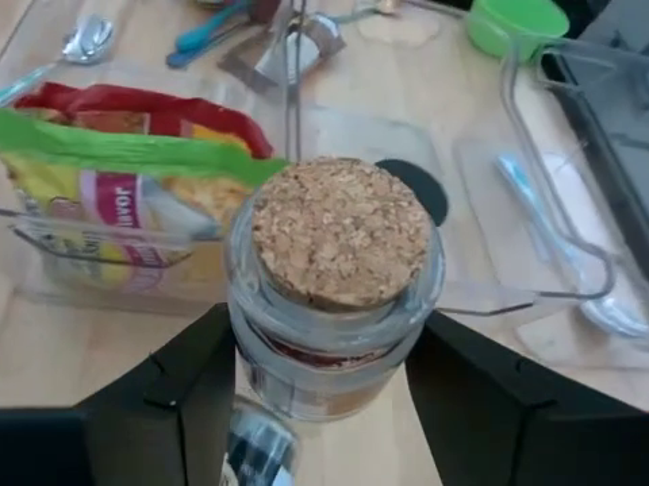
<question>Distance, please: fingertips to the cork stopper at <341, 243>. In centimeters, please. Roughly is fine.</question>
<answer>4</answer>
